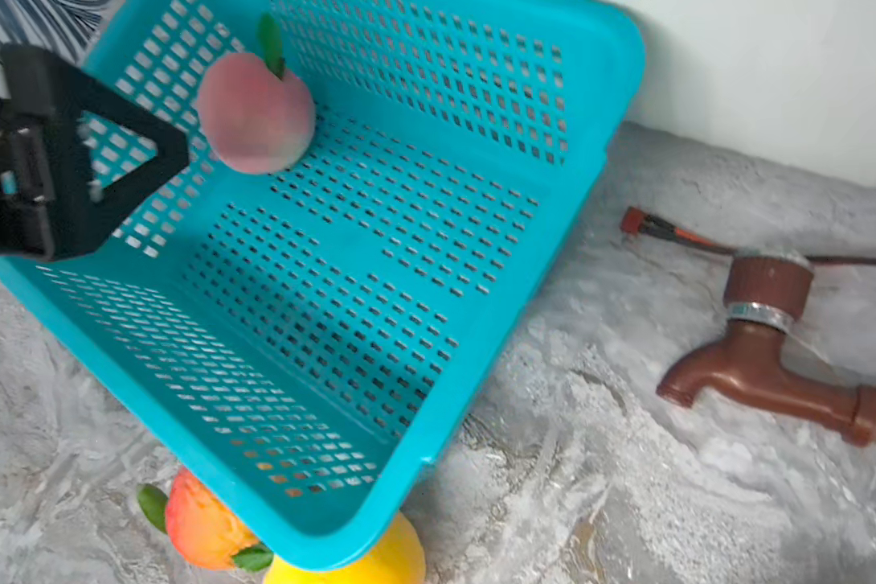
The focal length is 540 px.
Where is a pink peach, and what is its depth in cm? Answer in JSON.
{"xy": [254, 111], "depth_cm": 37.1}
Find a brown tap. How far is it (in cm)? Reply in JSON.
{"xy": [779, 372], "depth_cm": 25.9}
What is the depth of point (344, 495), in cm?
26.3
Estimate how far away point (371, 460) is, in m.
0.316
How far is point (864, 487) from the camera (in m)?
0.255
